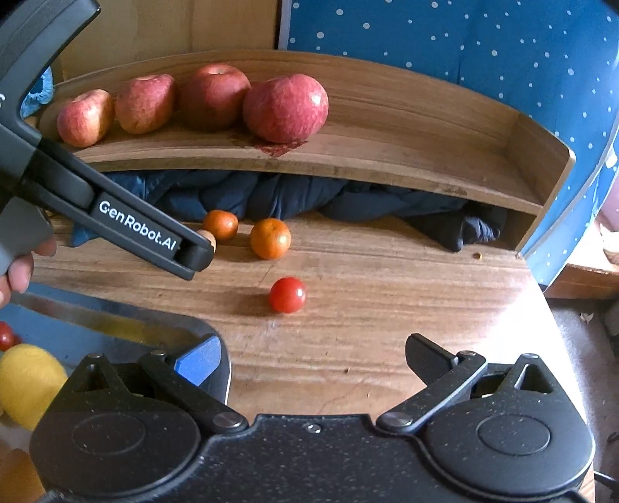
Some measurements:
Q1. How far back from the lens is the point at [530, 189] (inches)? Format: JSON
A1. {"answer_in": 9.6}

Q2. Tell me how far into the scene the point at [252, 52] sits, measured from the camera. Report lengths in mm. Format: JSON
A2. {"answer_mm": 223}

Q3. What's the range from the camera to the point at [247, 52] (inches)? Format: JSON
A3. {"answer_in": 8.8}

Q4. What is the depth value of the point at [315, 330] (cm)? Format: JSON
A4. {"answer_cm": 19.2}

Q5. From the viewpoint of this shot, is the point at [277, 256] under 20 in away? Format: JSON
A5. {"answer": true}

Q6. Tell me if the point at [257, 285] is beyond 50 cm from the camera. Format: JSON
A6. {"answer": false}

